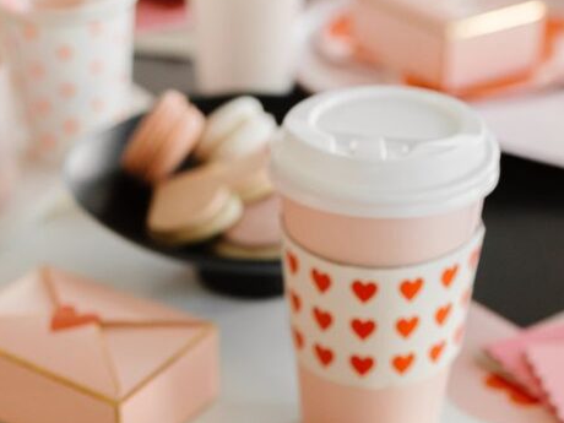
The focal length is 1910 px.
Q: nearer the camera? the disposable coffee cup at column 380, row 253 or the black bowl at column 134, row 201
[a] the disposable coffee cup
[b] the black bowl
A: [a] the disposable coffee cup
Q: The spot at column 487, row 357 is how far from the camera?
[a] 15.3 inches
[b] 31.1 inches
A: [b] 31.1 inches
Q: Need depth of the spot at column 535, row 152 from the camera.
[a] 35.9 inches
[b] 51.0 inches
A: [a] 35.9 inches
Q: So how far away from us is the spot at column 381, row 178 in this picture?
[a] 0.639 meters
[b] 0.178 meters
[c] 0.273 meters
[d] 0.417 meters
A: [a] 0.639 meters
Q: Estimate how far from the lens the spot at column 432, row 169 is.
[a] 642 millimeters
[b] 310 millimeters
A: [a] 642 millimeters
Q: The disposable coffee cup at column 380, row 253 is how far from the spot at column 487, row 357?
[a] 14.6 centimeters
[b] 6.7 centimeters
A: [a] 14.6 centimeters
